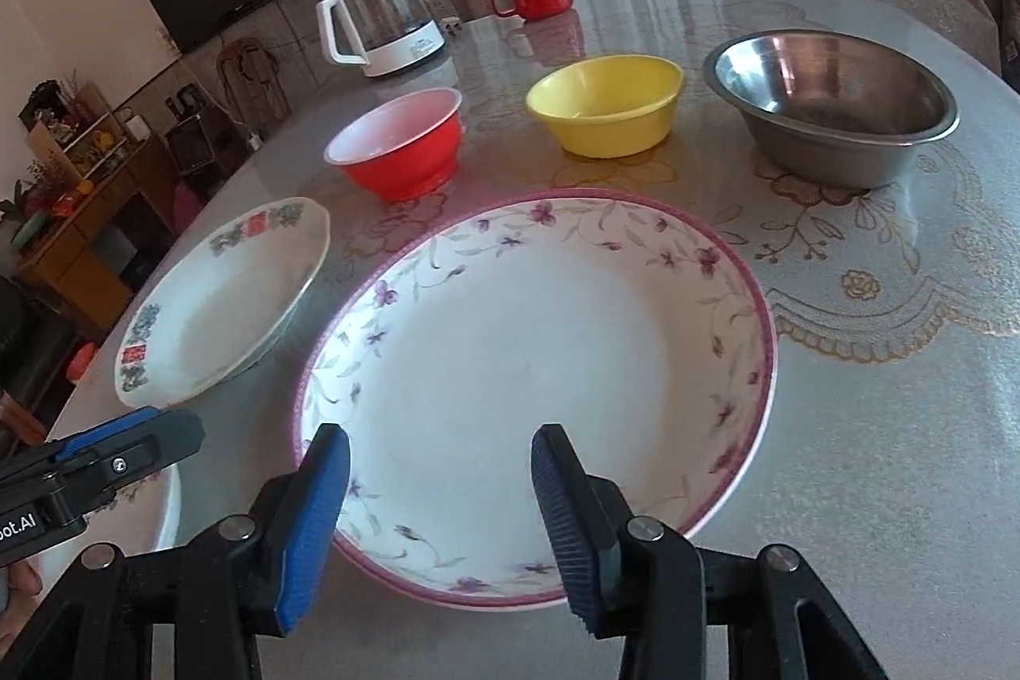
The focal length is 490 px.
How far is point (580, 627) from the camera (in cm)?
12.8
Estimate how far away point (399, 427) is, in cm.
21.1
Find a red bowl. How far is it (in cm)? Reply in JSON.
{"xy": [399, 152], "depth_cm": 31.3}
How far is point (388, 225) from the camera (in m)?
0.347
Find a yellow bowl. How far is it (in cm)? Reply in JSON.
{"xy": [622, 120], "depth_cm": 25.9}
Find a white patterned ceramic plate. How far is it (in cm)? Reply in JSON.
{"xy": [224, 305], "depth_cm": 34.7}
